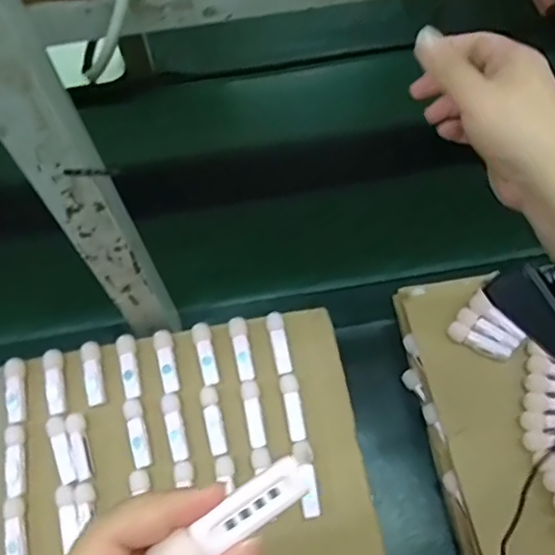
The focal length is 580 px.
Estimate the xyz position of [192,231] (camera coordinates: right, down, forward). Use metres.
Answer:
(-0.125, -0.067, 0.845)

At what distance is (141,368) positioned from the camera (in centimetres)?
58.1

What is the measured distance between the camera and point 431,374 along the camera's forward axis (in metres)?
0.600

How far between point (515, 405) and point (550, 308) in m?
0.282

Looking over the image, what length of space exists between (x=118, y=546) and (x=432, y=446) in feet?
1.620

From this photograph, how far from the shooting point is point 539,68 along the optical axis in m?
0.336

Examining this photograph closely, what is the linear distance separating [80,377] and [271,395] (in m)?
0.193

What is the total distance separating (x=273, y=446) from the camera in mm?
544

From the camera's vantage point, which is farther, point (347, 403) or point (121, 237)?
point (347, 403)

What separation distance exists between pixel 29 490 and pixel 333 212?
0.495m

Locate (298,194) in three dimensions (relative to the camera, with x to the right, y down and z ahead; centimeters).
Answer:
(3.0, -11.9, 82.3)

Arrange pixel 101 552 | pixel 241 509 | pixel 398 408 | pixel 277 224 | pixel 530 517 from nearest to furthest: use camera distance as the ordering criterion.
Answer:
pixel 101 552 → pixel 241 509 → pixel 530 517 → pixel 398 408 → pixel 277 224

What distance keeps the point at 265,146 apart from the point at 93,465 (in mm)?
510

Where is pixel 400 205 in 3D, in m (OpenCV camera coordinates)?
(0.158, -0.092, 0.740)

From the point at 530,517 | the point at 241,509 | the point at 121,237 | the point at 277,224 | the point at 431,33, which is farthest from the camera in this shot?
the point at 277,224

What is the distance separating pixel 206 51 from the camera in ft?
2.893

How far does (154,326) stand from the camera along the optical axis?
62.2 centimetres

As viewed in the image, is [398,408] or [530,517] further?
[398,408]

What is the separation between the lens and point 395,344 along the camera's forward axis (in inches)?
26.99

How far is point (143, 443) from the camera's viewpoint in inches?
21.57

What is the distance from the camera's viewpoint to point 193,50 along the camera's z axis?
87.8cm

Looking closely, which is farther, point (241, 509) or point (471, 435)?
point (471, 435)

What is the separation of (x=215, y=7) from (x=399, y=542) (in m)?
0.540
